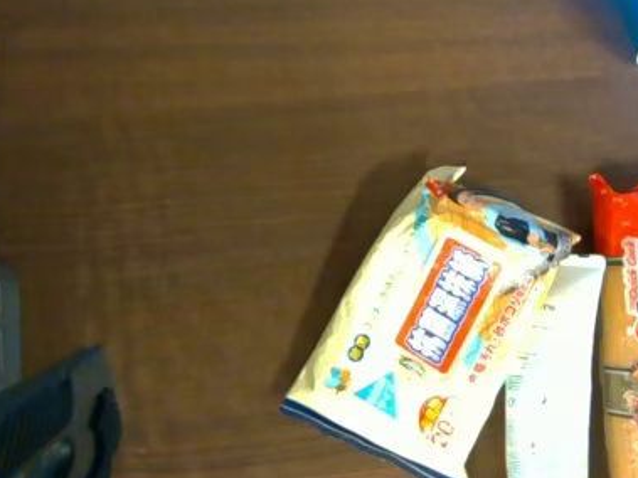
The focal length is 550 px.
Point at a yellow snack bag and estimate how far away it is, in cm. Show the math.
Position in the image: (403, 377)
Edges: (354, 281), (509, 355)
Size in pixels = sqrt((509 - 354)^2 + (355 - 281)^2) = 172 px
Physical size: about 11.6 cm
Distance = focal length * physical size / size in pixels = 550 * 11.6 / 172 = 37.1 cm
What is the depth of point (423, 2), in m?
0.47
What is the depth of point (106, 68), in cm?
44.4
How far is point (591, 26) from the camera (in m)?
0.48
